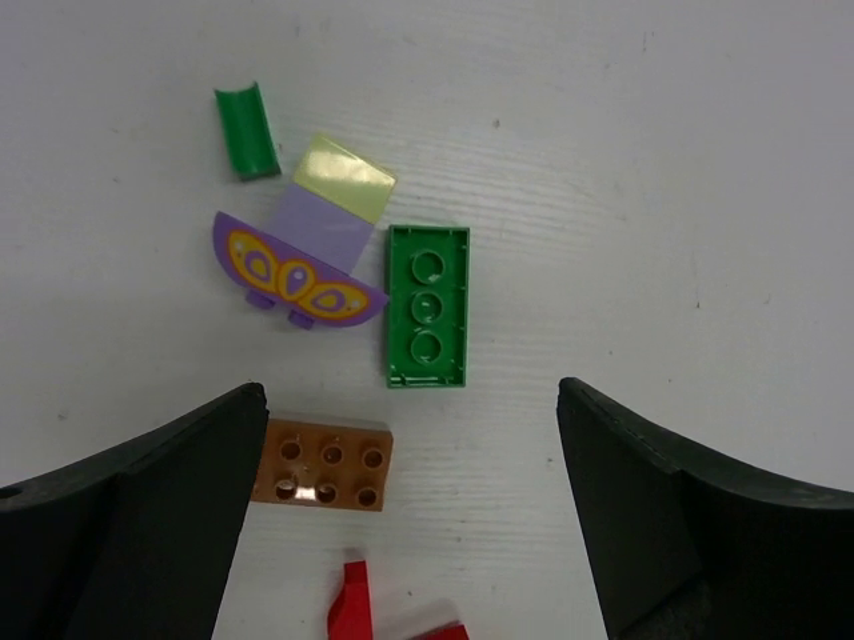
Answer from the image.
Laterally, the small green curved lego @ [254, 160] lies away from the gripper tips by six centimetres left.
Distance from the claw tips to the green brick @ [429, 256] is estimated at eight centimetres.
